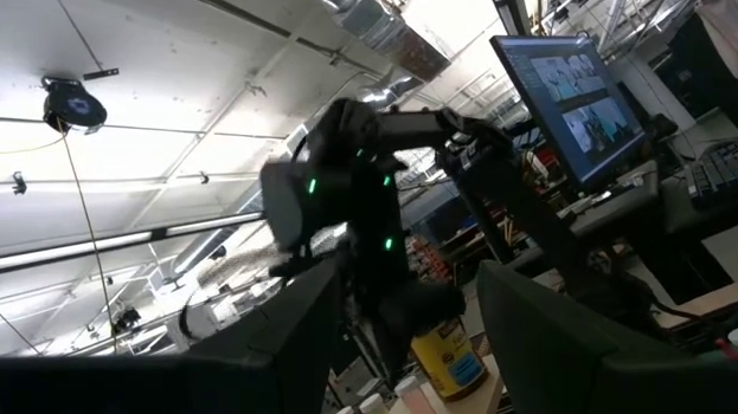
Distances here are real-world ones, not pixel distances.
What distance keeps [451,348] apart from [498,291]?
40.3 centimetres

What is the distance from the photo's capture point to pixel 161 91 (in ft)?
8.77

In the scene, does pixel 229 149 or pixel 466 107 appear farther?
pixel 466 107

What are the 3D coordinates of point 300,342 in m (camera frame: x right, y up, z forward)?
(-0.012, -0.024, 0.068)

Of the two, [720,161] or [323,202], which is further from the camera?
[720,161]

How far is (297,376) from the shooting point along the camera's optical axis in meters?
0.07

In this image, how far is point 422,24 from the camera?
3.31 meters

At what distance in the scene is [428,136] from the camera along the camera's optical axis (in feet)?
1.52

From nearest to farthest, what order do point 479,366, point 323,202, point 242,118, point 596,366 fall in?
point 596,366, point 323,202, point 479,366, point 242,118

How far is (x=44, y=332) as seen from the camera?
3.82 m

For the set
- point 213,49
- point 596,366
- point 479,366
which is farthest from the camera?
point 213,49

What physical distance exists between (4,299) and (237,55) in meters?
2.87

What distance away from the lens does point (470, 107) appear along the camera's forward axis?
4.89m

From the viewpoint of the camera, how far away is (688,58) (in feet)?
14.22

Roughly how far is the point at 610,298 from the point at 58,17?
2.54m

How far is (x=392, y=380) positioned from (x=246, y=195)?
166.45 inches

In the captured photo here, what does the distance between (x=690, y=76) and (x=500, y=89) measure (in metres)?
2.13

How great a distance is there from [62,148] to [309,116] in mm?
2113

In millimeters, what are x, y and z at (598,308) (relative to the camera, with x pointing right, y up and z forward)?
(322, -142, 527)

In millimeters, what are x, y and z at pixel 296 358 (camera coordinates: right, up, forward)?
(-12, -26, 66)

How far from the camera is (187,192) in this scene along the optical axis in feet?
12.67

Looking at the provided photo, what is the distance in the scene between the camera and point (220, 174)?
12.924 feet
